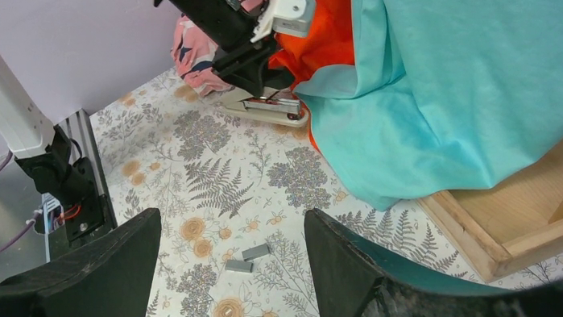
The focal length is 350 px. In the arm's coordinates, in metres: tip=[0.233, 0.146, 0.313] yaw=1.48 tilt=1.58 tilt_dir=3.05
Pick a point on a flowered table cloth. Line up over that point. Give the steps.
Flowered table cloth: at (232, 175)
Going straight down, the gripper lands: below the image
Error right in the image ≈ -0.107 m
Error up in the image ≈ 0.290 m
Image right, in the arm's axes = (cos(yaw), sin(yaw)) = (cos(1.48), sin(1.48)) = (0.091, 0.996)
Image up, in the arm's axes = (-sin(yaw), cos(yaw)) = (-0.996, 0.091)
Move = error right × image right + error up × image up = -0.107 × (0.091, 0.996) + 0.290 × (-0.996, 0.091) = (-0.299, -0.080) m
Goal = tip + move = (0.233, 0.146) + (-0.299, -0.080) = (-0.066, 0.066) m
Distance to move = √((-0.299)² + (-0.080)²) = 0.310 m
Lined up to begin with (within 0.02 m)? 0.310 ≥ 0.02, so no
